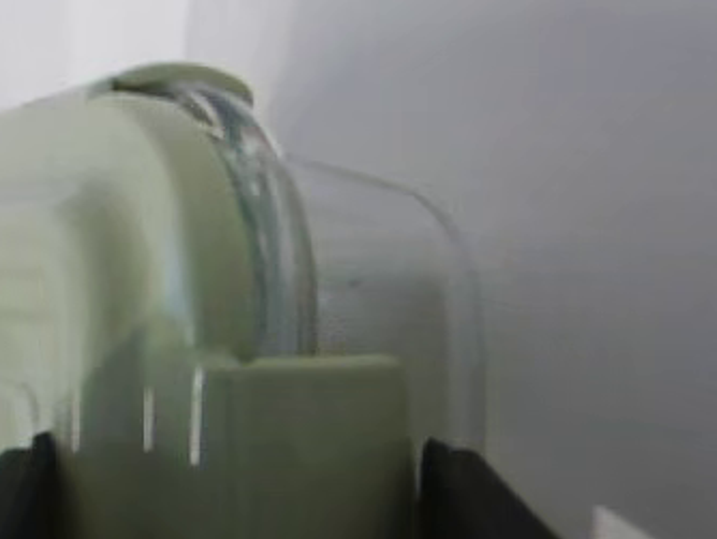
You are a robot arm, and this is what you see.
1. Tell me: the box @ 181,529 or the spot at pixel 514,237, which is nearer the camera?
The box @ 181,529.
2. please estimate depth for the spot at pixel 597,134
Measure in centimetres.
About 13.5 centimetres.
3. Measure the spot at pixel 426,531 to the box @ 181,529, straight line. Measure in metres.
About 0.027 metres.
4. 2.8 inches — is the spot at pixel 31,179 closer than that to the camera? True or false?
False.
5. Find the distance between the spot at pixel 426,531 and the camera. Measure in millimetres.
About 109 millimetres.
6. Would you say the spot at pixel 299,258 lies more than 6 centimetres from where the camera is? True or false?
True.
